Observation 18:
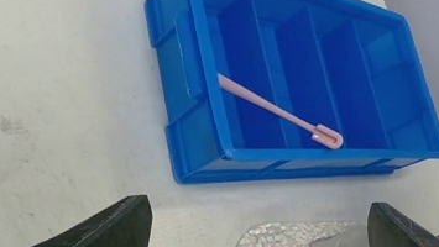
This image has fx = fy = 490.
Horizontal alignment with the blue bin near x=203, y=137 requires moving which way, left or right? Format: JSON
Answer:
{"answer": "left"}
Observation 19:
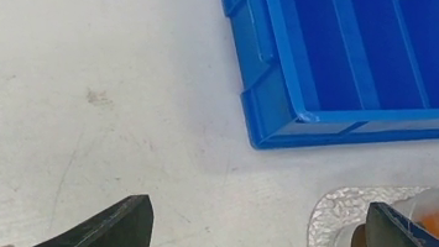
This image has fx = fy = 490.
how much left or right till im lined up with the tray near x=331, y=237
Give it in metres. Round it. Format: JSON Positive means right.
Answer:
{"right_m": 0.06}
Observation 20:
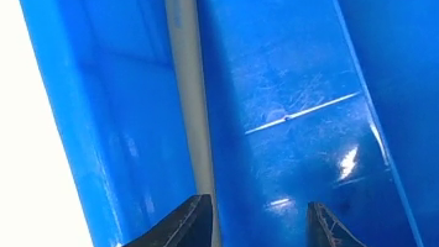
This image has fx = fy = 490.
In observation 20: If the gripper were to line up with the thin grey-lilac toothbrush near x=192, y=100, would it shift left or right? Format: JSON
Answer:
{"answer": "left"}
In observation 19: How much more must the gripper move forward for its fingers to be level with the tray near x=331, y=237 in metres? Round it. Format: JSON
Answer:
{"answer_m": 0.15}
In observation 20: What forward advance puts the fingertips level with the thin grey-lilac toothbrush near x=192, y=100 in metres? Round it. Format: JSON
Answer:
{"answer_m": 0.06}
